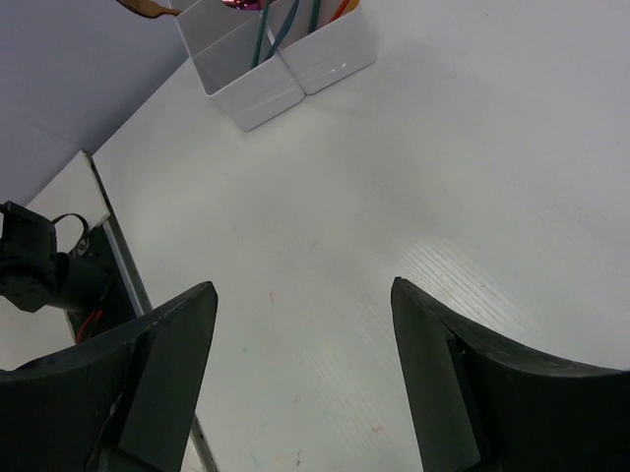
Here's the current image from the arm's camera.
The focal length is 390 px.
> Along the optical axis, what's the offset from the spot at (420, 291) to the spot at (355, 206)? In mm, please. A rough figure will do. Just the number.
246
> How far away does the spot at (434, 426) sit from the point where this was shot? In mm, please. A rough figure will do. Just the number.
98
> Distance of the spot at (56, 109) from the lens? In mm, please. A rough figure will do. Just the number.
592
> Estimate depth: the spot at (536, 32). In mm, please. A rough figure will do. Just the number.
365
> How far into the scene is the spot at (454, 48), counting from the camera? In mm, please. A rough figure will do. Just the number.
397
> Estimate the distance from the camera to the spot at (293, 153). In mm, please. A rough figure will do. Just the number.
434
